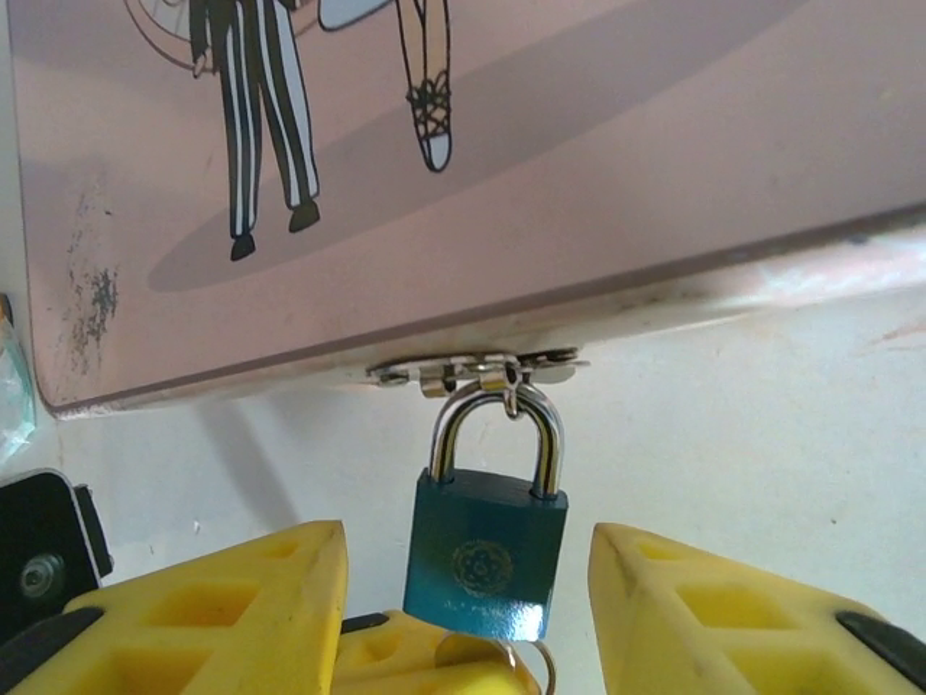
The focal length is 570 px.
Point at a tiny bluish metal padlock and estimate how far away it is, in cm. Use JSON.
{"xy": [486, 529], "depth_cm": 8.6}
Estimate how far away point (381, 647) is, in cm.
11.6
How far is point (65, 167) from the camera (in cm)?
12.2
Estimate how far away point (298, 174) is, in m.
0.08
